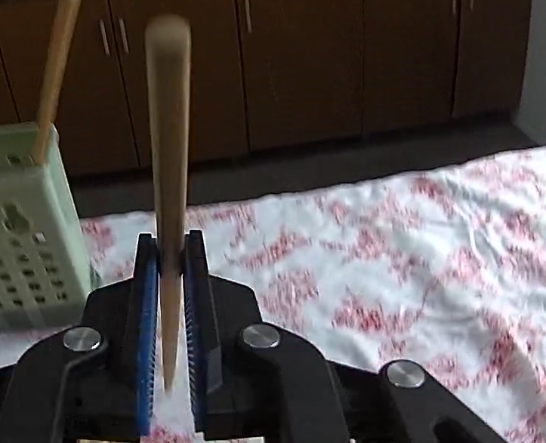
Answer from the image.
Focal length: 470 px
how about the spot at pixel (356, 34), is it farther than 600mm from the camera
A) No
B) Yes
B
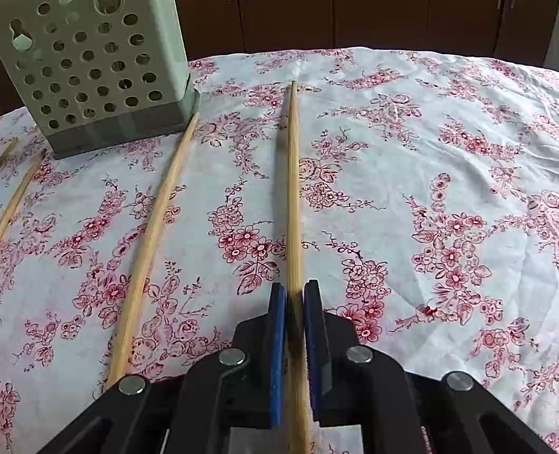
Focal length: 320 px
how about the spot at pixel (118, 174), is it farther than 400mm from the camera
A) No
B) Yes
A
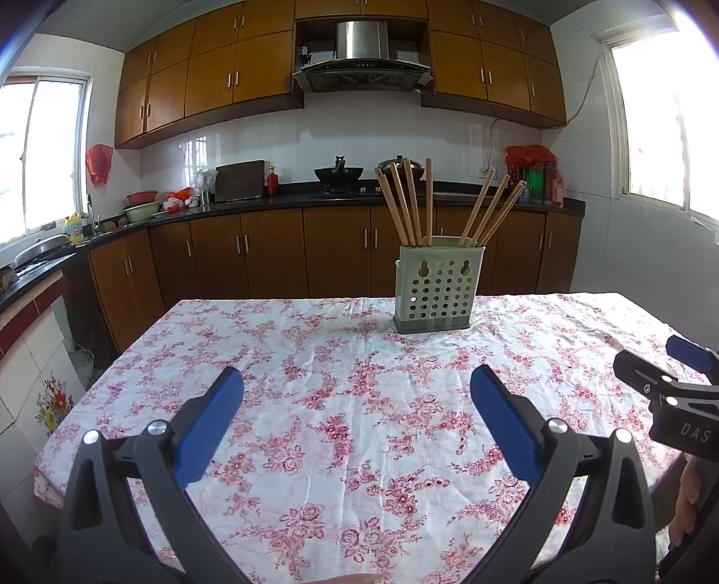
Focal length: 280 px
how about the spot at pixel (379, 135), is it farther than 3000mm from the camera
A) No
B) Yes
A
